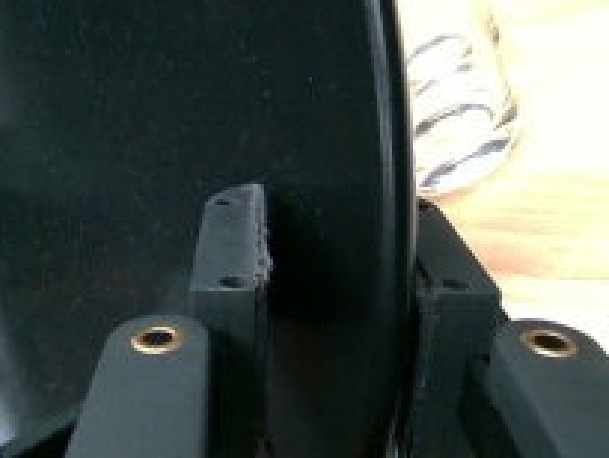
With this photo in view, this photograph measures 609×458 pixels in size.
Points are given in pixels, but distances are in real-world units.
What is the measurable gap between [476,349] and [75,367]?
5.44 inches

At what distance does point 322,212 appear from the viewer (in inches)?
3.57

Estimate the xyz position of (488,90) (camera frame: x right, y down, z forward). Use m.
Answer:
(0.075, -0.057, 0.268)

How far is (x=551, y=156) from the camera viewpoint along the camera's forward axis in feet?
0.881

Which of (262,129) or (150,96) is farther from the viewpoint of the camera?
(150,96)

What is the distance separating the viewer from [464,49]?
25.2cm

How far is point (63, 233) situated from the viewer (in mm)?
183

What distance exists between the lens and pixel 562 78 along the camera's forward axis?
299 mm

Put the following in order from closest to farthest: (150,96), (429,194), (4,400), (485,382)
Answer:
(485,382), (150,96), (4,400), (429,194)

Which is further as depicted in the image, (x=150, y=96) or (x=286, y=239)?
(x=150, y=96)

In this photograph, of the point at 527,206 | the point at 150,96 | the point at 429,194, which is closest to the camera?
the point at 150,96

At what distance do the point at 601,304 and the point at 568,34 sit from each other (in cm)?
16.8

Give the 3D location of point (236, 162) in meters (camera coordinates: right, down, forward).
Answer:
(-0.012, -0.012, 0.113)

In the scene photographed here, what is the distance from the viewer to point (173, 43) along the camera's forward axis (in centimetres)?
13.1

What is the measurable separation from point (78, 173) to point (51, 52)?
0.119 feet

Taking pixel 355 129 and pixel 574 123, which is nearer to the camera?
pixel 355 129

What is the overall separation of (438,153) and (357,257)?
0.198 m

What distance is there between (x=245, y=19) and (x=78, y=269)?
0.340ft

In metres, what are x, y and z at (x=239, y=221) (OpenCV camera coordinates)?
(-0.009, -0.001, 0.089)

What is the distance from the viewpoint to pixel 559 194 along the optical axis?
251 millimetres

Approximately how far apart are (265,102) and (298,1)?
17 mm

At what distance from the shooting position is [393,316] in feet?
0.258

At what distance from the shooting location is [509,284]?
0.233m
